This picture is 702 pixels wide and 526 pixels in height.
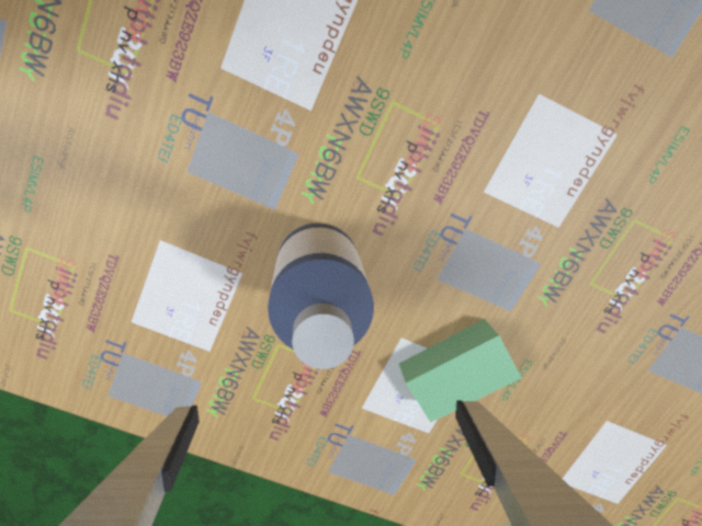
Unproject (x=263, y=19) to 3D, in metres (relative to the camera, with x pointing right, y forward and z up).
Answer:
(-0.056, 0.281, 0.154)

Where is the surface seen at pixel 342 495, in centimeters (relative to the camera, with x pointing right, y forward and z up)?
(-0.9, 40.9, -21.2)

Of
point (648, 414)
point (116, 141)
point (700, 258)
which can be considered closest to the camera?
point (116, 141)

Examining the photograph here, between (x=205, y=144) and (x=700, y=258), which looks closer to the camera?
(x=205, y=144)

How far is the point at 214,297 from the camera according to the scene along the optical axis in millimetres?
337

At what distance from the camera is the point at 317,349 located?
0.220 meters

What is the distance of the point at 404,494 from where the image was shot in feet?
1.361

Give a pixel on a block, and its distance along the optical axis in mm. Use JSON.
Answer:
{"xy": [459, 369], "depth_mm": 344}

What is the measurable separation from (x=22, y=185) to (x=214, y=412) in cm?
22.5

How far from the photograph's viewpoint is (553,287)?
36.1 centimetres

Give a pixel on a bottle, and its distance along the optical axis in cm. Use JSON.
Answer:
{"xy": [319, 295], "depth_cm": 23.2}

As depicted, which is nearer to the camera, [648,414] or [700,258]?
[700,258]

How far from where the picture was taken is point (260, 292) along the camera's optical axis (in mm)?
340

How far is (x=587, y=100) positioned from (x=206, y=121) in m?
0.257

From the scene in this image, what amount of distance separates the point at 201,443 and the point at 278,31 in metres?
0.328

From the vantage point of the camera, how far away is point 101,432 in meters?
1.275

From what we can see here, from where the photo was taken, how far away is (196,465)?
4.400 feet

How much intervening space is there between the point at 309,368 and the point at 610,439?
0.896 ft

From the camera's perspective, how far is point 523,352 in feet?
1.238
